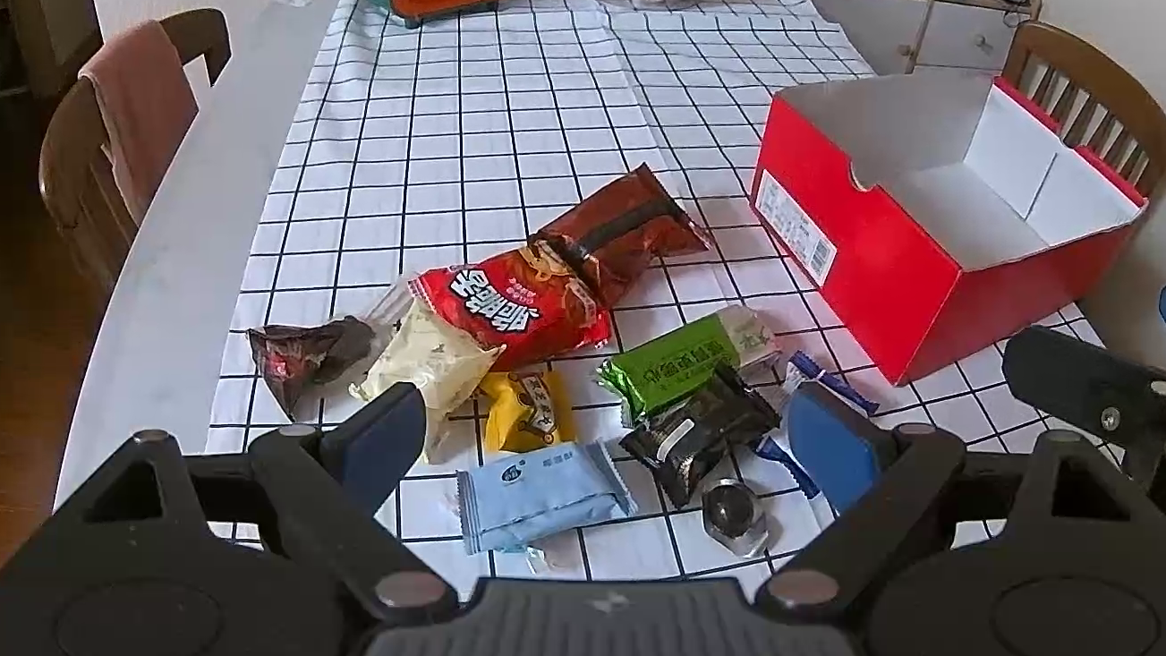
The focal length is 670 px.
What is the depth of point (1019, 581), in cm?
5.3
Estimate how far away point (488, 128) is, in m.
0.614
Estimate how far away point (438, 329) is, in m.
0.361
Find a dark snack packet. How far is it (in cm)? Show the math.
Pixel: (682, 441)
Edge pixels: (653, 472), (750, 388)
Span in the image = sqrt((750 - 653)^2 + (472 - 388)^2) = 128 px
Actual span ≈ 7.2 cm
Depth = focal length * actual span / span in the image = 670 * 7.2 / 128 = 37.7 cm
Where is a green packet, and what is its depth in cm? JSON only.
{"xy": [667, 369], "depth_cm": 39.2}
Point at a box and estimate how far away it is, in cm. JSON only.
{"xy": [935, 207], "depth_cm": 57.4}
